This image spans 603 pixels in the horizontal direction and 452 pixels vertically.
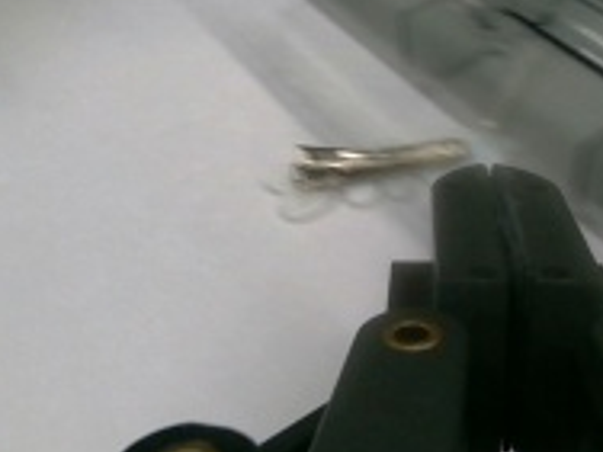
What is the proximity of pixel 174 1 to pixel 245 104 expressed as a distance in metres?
0.058

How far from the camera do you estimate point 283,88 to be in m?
0.191

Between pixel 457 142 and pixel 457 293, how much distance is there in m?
0.101

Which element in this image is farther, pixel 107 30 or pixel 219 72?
pixel 107 30

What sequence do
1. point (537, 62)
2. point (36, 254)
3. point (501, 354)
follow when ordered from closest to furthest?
point (501, 354), point (537, 62), point (36, 254)

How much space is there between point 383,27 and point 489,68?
0.042 m

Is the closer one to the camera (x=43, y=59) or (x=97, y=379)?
(x=97, y=379)

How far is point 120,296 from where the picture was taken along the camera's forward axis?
0.512ft

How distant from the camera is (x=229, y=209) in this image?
166 mm

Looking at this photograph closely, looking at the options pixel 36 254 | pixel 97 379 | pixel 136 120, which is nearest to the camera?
pixel 97 379

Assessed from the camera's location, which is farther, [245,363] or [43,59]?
[43,59]

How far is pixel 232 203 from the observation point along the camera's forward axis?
167 millimetres

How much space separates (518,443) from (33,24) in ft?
0.674

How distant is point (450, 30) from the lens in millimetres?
145

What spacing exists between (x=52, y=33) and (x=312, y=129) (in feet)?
0.310

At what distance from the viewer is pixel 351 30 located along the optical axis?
0.668ft

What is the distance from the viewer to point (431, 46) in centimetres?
15.7

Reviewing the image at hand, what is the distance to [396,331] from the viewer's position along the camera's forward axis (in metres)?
0.069

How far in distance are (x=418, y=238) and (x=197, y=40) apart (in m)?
0.100

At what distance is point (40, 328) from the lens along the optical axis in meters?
0.154

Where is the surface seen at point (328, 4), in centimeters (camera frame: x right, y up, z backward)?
(0.9, 6.8, -21.3)

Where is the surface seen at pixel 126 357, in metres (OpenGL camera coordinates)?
(-0.033, -0.026, -0.146)

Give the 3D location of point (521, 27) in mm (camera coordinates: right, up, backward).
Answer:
(40, 37, -122)
